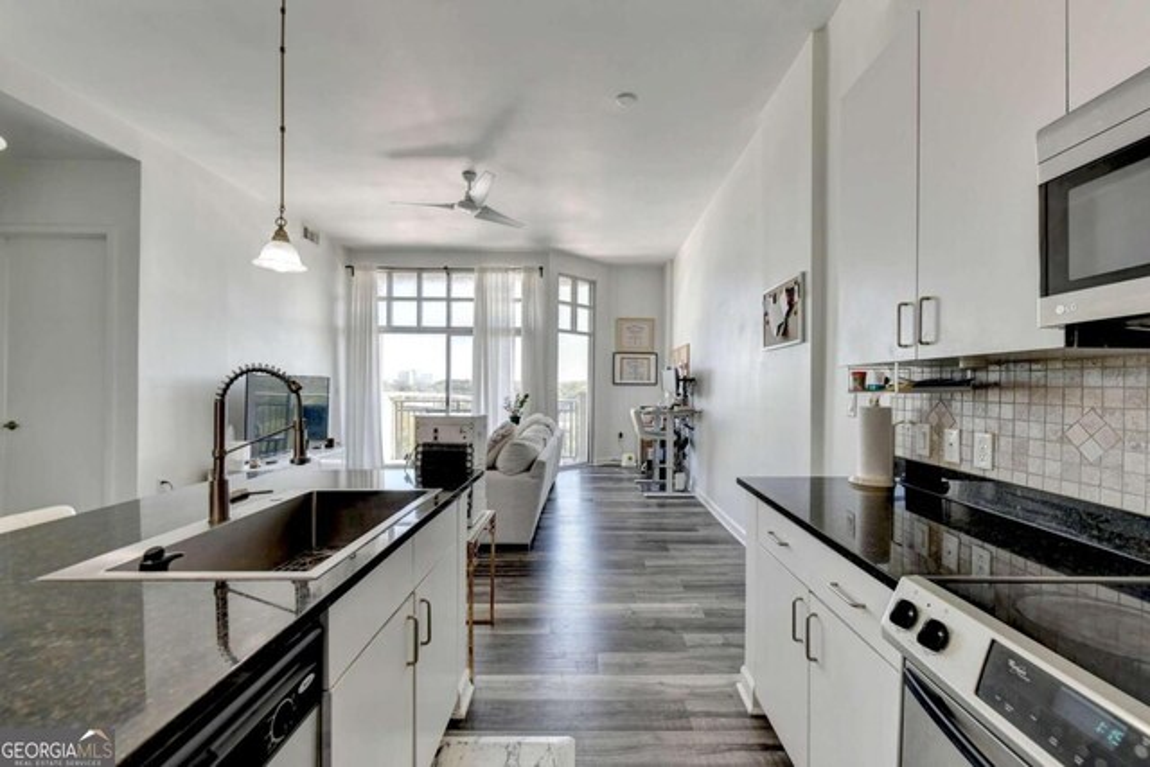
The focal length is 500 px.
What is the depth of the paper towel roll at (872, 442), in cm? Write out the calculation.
Opposite edges: (873, 405), (871, 488)
Real size ~ 30.7 cm
Apparent size = sqrt((873 - 871)**2 + (488 - 405)**2) = 83 px
Depth = focal length * real size / apparent size = 500 * 30.7 / 83 = 184.9 cm
